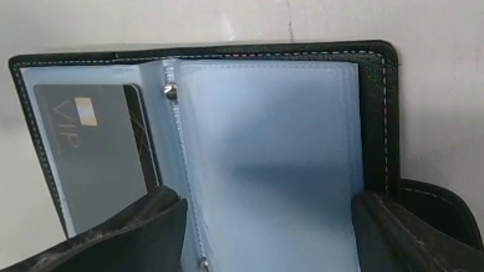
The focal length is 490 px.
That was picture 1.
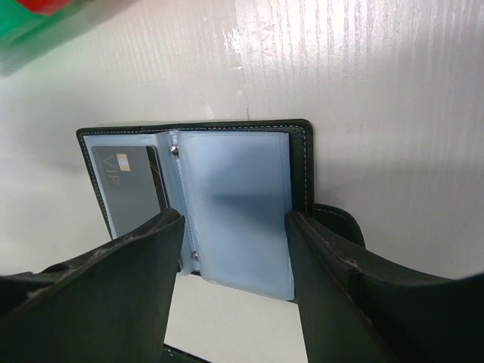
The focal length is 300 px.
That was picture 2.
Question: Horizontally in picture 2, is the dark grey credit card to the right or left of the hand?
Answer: Left

